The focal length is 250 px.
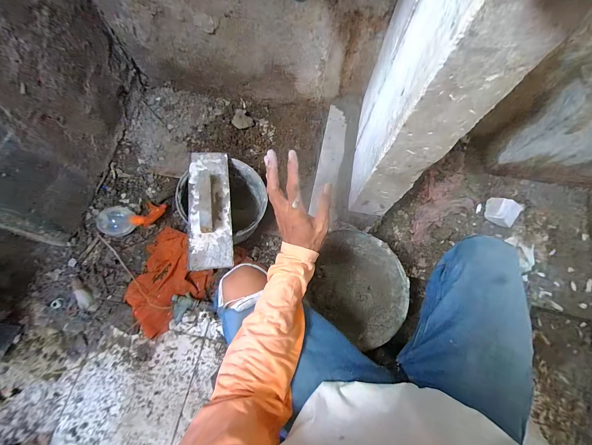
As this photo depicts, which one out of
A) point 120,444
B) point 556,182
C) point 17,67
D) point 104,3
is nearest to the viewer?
point 17,67

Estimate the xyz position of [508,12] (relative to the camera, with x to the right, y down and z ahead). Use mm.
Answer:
(191, -188, 229)

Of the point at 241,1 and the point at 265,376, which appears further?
the point at 241,1

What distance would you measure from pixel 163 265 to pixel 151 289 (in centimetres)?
7.7

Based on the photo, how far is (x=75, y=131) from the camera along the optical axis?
0.734m

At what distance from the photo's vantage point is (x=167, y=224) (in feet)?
2.657

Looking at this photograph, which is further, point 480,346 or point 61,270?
point 61,270

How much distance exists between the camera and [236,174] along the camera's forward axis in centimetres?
75.4

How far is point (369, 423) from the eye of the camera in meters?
0.373

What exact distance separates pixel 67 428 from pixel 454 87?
43.11 inches

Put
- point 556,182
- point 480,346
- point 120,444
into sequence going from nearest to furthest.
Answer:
1. point 480,346
2. point 120,444
3. point 556,182

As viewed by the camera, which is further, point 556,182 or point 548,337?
point 556,182

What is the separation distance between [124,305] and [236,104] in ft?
2.527

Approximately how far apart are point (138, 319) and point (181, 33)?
33.63 inches

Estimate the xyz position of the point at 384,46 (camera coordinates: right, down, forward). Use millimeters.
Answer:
(231, -458, 664)

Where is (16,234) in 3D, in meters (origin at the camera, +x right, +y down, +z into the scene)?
(-0.778, 0.032, 0.708)

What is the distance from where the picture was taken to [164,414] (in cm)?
67.3

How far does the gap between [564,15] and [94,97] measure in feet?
3.477

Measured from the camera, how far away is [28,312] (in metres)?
0.751

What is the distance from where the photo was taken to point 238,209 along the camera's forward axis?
78.1 centimetres

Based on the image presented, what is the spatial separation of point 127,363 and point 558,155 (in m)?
1.376

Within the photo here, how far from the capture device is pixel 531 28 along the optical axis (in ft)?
0.775

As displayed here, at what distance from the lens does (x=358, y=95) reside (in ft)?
2.780
